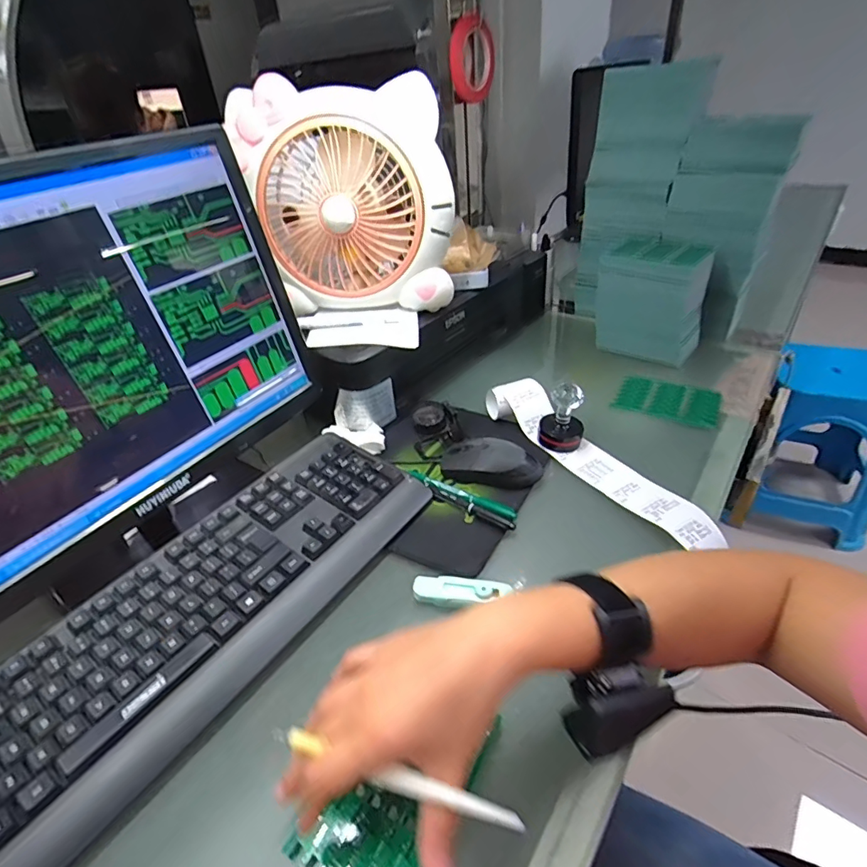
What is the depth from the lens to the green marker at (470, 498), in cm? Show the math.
Edges: (411, 475), (517, 516)
Physical size parallel to the image plane ≈ 12.4 cm
Size in the image = √((517 - 411)² + (516 - 475)²) = 114 px
Focal length ≈ 490 px
Distance = focal length · physical size / size in the image = 490 · 12.4 / 114 = 53.3 cm
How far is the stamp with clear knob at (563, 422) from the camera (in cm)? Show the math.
Edges: (563, 382), (562, 453)
Physical size parallel to the image plane ≈ 8.3 cm
Size in the image = √((563 - 562)² + (453 - 382)²) = 71 px
Distance = focal length · physical size / size in the image = 490 · 8.3 / 71 = 57.3 cm
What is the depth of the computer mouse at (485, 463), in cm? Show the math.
Edges: (441, 455), (543, 469)
Physical size parallel to the image plane ≈ 11.6 cm
Size in the image = √((543 - 441)² + (469 - 455)²) = 103 px
Distance = focal length · physical size / size in the image = 490 · 11.6 / 103 = 55.2 cm
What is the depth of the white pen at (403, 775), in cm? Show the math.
Edges: (285, 739), (524, 825)
Physical size parallel to the image plane ≈ 14.0 cm
Size in the image = √((524 - 285)² + (825 - 739)²) = 254 px
Distance = focal length · physical size / size in the image = 490 · 14.0 / 254 = 27.0 cm
